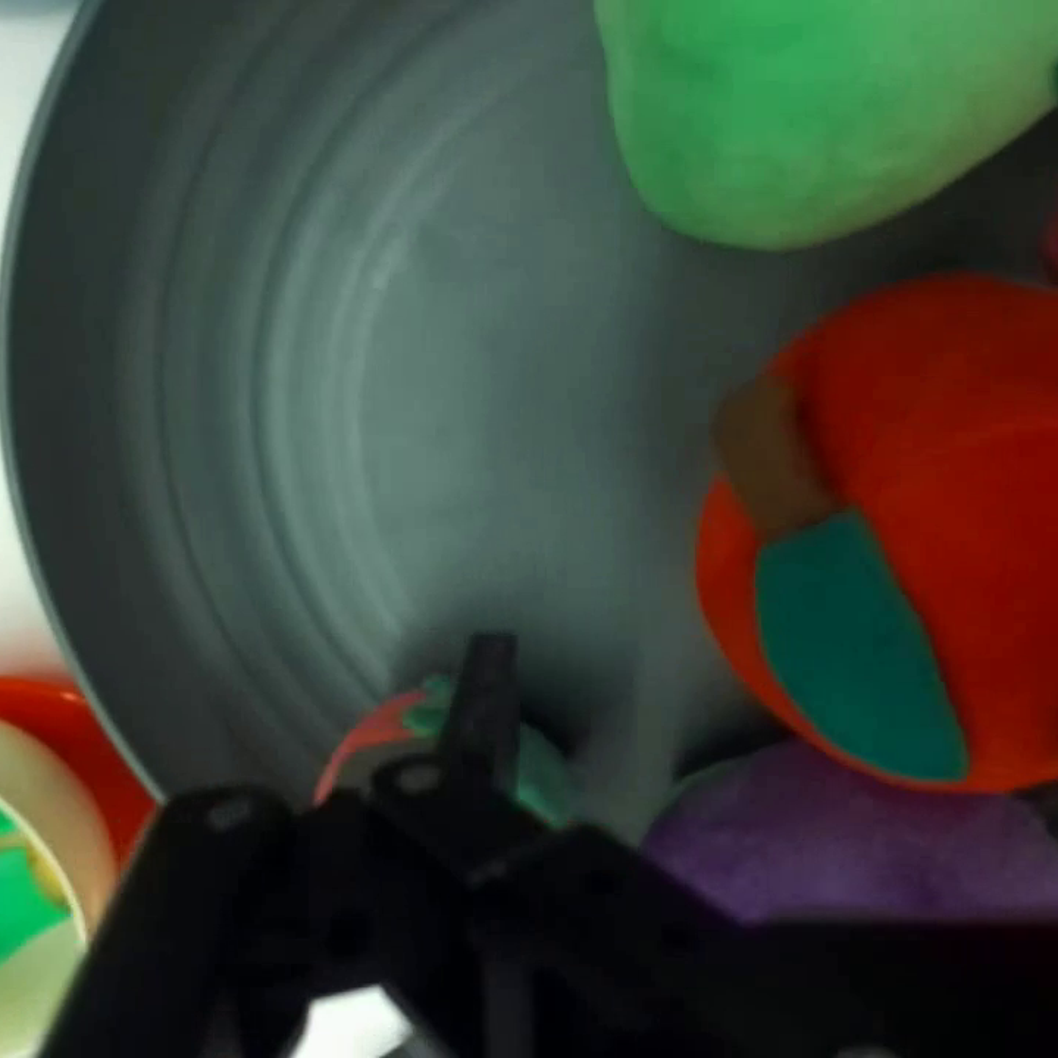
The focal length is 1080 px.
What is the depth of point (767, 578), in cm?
14.9
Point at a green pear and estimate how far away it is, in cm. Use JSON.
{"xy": [811, 102], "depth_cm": 13.3}
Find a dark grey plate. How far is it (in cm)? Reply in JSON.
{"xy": [473, 413], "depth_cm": 21.0}
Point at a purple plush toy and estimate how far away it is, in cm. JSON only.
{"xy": [872, 853], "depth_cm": 18.2}
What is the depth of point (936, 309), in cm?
15.1
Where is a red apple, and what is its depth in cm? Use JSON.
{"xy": [1048, 469], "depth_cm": 13.5}
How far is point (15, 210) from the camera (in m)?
0.17
